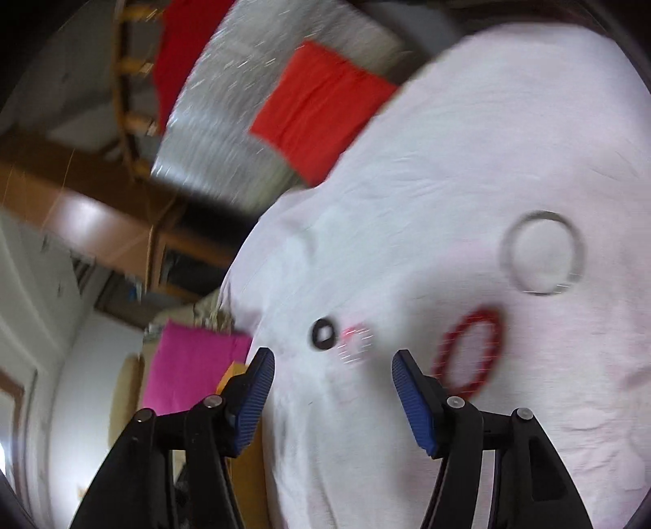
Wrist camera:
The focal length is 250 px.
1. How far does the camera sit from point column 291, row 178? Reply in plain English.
I'd say 95.2 centimeters.
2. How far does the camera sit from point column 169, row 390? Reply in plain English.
Somewhere near 58.2 centimeters.
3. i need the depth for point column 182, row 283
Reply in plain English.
The depth is 106.5 centimeters.
